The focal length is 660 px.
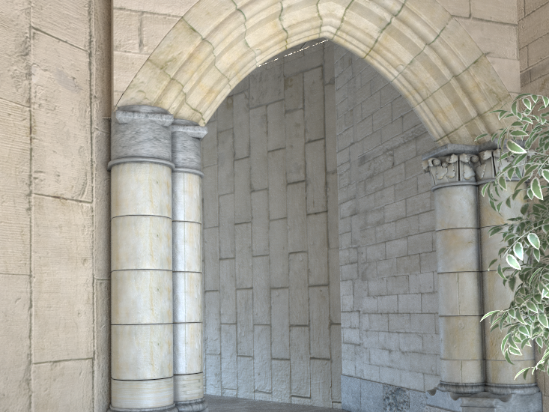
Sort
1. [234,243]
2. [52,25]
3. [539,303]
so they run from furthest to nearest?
[234,243]
[52,25]
[539,303]

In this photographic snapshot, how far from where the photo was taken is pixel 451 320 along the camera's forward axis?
3.46 meters

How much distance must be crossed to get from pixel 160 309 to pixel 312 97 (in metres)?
3.86

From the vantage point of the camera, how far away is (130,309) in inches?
109

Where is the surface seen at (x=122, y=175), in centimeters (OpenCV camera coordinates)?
(-65, -13, 288)

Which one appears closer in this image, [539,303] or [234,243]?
[539,303]

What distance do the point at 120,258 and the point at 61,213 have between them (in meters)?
0.30

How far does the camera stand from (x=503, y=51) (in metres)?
3.62

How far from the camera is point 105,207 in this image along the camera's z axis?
3.02 metres

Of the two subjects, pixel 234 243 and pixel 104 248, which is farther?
pixel 234 243

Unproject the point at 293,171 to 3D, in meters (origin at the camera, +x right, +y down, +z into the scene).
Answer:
(0.18, -0.32, 6.38)

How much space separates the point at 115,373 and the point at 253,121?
4375 mm

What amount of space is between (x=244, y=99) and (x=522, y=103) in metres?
3.79

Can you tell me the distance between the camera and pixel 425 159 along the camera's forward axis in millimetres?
3757

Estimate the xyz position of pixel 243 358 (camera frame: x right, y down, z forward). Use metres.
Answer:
(-0.31, 1.54, 6.60)

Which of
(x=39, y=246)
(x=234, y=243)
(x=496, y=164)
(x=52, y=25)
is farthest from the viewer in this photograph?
(x=234, y=243)

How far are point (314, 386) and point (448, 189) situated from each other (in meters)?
2.98

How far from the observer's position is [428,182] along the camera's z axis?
448 centimetres

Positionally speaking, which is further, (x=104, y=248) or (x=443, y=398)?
(x=443, y=398)

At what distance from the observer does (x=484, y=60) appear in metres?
3.57

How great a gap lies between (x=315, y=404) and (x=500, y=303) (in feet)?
9.66

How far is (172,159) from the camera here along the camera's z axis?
10.1 feet

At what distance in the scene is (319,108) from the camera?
245 inches
